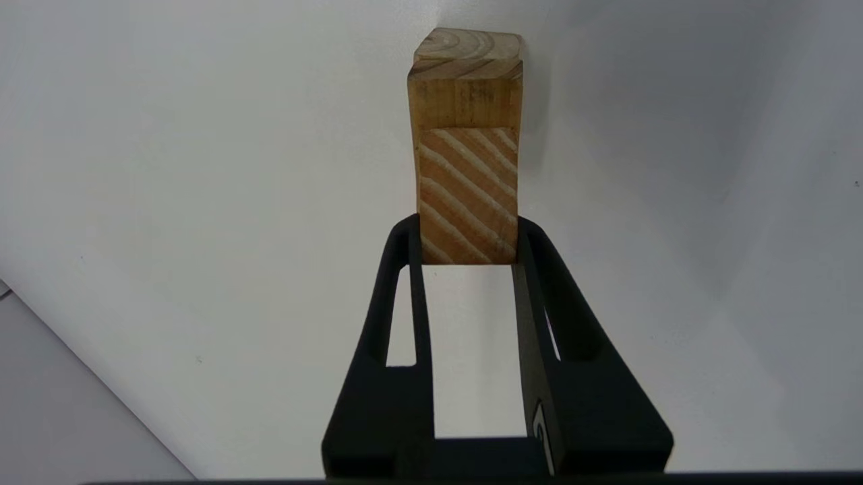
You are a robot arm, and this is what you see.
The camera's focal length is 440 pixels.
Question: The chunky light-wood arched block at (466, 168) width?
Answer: 1.0 inches

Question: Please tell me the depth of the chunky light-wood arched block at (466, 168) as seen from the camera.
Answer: 4.0 inches

